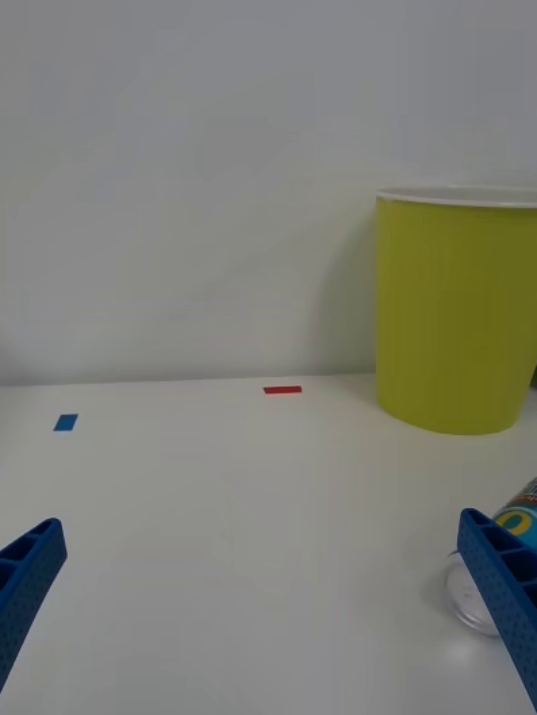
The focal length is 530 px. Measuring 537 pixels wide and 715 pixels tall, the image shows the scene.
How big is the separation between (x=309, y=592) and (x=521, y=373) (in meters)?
0.33

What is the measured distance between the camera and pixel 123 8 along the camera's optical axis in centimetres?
51.9

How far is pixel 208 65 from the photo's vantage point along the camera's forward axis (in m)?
0.55

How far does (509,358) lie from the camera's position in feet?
1.68

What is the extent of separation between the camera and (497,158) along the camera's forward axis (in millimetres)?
618

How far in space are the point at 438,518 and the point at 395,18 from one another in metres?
0.49

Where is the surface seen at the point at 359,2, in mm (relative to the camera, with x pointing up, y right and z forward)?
(355, 90, 542)

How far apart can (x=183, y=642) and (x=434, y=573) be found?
173 millimetres

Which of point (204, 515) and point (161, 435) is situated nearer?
point (204, 515)

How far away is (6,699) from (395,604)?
0.23m

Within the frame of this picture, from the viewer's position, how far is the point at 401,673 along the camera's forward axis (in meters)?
0.29

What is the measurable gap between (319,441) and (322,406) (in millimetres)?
81

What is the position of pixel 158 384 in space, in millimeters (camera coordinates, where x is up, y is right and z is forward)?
(-34, -136, 660)

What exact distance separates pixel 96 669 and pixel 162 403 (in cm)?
34.7

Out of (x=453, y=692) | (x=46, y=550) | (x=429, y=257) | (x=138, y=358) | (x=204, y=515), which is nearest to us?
(x=46, y=550)

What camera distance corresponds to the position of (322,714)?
0.27 m

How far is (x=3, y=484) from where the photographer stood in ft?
1.48

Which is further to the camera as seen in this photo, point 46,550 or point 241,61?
point 241,61

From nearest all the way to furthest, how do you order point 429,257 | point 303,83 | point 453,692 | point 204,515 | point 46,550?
point 46,550
point 453,692
point 204,515
point 429,257
point 303,83

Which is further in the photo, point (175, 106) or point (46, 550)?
point (175, 106)

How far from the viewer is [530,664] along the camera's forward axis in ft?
0.32

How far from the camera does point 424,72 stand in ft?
1.88

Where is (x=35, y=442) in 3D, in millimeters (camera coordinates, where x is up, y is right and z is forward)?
(-84, -229, 518)
